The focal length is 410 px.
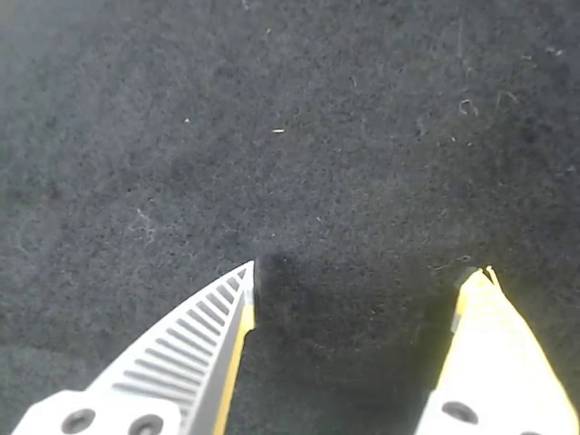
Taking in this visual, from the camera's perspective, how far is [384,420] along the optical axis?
0.135m

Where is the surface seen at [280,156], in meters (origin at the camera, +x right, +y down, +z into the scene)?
(0.000, -0.017, 0.125)

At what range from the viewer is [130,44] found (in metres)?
0.122

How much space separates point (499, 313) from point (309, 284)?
0.053 m

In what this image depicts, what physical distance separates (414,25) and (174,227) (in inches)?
3.66

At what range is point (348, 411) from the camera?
0.135 metres

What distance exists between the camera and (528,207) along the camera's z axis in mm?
125

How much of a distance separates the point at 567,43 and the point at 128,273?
0.487ft

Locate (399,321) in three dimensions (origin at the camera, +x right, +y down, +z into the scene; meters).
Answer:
(0.037, 0.034, 0.130)

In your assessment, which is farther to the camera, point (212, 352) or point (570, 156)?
point (570, 156)

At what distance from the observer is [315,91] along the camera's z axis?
123 millimetres

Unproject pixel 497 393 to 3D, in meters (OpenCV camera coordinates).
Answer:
(0.040, 0.033, 0.076)

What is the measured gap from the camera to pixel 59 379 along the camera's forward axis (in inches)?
5.31

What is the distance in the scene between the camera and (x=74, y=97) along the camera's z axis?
124mm

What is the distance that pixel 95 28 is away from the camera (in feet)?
0.399

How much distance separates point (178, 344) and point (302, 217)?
5.4 cm

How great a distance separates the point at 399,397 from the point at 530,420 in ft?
0.224

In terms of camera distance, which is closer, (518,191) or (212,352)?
(212,352)

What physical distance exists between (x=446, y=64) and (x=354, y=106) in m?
0.029

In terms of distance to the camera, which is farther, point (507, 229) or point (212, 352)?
point (507, 229)

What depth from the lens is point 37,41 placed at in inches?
4.82
